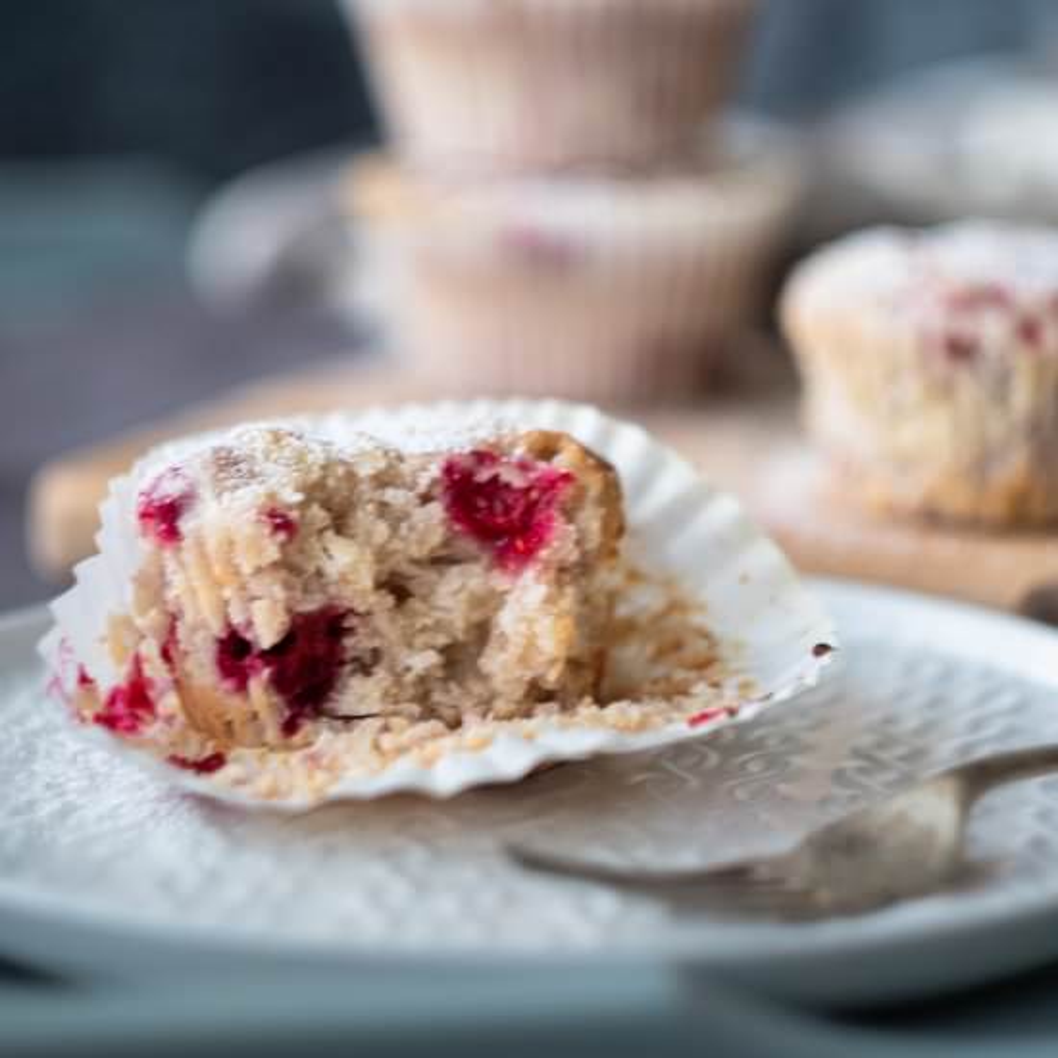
The camera depth at the red raspberry piece located at [504, 503] is 37.0 cm.
Looking through the camera, the raspberry muffin located at [354, 593] is about 36.4 cm away.
In this image, the depth of the white paper muffin liner located at [660, 545] is roughly 39.8 cm.
The raspberry embedded in batter located at [291, 662] is at a depth of 36.2 cm.
